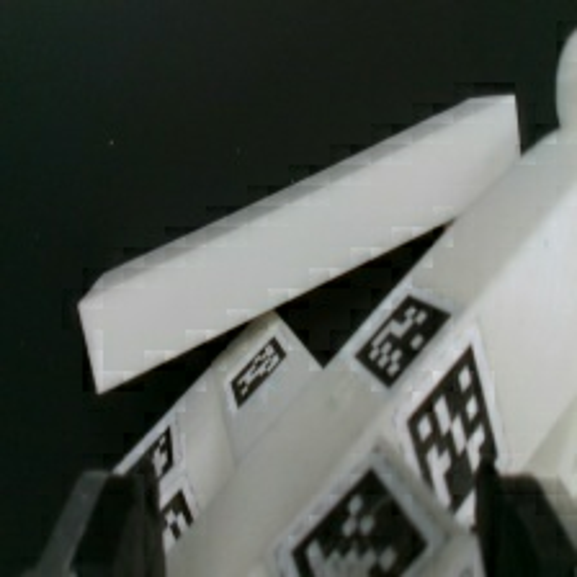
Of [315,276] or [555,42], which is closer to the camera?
[315,276]

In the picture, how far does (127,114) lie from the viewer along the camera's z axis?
169 mm

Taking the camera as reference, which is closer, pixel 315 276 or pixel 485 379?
pixel 485 379

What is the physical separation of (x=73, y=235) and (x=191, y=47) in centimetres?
6.7

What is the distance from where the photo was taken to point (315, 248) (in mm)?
156

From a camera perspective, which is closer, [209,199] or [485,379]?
[485,379]

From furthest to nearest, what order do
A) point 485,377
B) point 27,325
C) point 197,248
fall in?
1. point 27,325
2. point 197,248
3. point 485,377

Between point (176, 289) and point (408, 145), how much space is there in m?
0.09

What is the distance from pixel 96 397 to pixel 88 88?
0.246ft

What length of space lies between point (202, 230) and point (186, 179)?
0.051 feet

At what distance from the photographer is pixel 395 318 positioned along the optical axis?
0.13 m

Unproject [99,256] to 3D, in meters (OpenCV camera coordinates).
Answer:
(-0.083, -0.007, 0.174)

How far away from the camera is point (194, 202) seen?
176 millimetres

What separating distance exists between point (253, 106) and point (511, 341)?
0.364 feet

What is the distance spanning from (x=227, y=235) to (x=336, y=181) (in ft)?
0.14

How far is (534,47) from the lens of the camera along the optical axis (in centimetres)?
18.6

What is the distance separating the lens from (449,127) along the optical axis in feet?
0.52

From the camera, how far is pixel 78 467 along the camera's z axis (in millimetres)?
184

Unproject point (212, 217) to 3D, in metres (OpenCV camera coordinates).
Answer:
(-0.035, -0.016, 0.178)

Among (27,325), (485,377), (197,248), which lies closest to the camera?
(485,377)

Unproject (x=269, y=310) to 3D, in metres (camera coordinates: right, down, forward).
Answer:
(-0.009, 0.006, 0.151)

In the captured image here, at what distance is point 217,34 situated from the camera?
0.558 feet

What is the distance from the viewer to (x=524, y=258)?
12.3 centimetres
